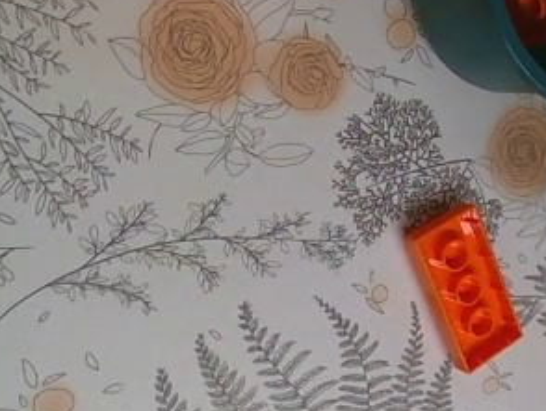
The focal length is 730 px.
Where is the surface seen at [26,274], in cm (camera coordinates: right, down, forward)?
(-7.8, 2.2, 24.3)

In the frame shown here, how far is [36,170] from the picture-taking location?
241mm

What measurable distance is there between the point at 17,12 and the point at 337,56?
0.109 meters

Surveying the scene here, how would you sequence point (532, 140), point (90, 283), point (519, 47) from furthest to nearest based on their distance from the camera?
point (532, 140)
point (90, 283)
point (519, 47)

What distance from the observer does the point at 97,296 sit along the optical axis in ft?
0.822

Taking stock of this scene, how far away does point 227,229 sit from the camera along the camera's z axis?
0.866 feet

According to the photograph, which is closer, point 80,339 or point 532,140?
point 80,339

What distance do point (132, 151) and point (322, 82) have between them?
0.074 metres

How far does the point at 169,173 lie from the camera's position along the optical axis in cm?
25.5

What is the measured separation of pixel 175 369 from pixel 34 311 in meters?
0.052

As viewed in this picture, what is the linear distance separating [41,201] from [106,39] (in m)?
0.056

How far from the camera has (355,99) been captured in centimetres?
27.7

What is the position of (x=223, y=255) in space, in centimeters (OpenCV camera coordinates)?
(-1.7, 1.8, 26.4)

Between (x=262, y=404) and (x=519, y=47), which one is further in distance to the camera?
(x=262, y=404)

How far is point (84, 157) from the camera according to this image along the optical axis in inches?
9.69

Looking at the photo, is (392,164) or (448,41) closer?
(448,41)

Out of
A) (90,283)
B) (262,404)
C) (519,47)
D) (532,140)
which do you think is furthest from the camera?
(532,140)

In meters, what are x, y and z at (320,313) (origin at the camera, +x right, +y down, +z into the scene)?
(0.019, 0.042, 0.279)

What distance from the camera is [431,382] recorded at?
0.980 ft

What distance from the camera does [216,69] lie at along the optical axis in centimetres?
25.9

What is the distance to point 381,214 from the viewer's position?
0.934ft

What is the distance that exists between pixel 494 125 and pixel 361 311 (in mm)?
97

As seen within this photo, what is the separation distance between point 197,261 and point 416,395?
0.365 feet
